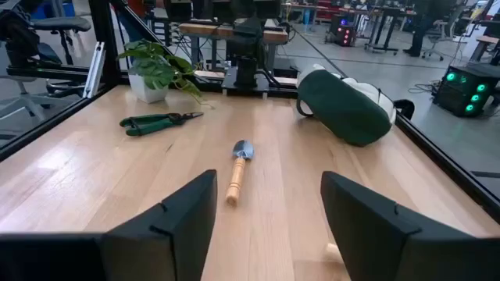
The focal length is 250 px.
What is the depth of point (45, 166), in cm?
36.8
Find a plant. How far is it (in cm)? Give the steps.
Pixel: (151, 65)
Edge pixels: (125, 47), (200, 94)
Apparent size = sqrt((200 - 125)^2 + (94 - 47)^2) = 89 px
Physical size: about 18.1 cm
Distance = focal length * physical size / apparent size = 250 * 18.1 / 89 = 50.8 cm
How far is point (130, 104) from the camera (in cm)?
57.7
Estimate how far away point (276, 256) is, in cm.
26.8
